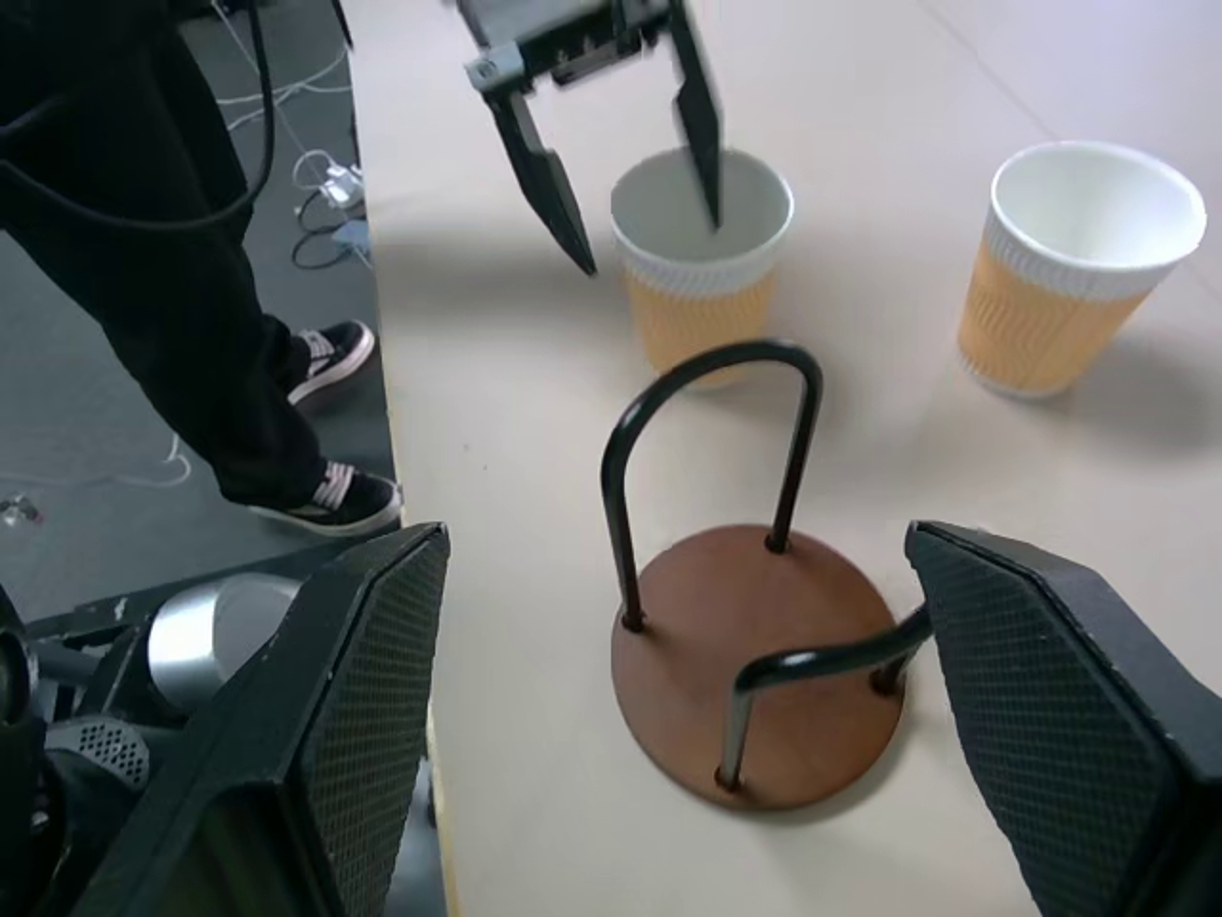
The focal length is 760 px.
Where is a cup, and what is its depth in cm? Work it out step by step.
Location: (1093, 220)
Edges: (992, 197), (1126, 319)
Size in pixels = sqrt((1126 - 992)^2 + (319 - 197)^2) = 181 px
True size ≈ 6.9 cm
Depth = focal length * true size / size in pixels = 760 * 6.9 / 181 = 29.0 cm
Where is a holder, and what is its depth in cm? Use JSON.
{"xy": [711, 669], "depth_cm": 27.0}
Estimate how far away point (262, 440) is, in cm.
105.8
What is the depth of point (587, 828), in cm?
25.1
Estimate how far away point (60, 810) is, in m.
0.288
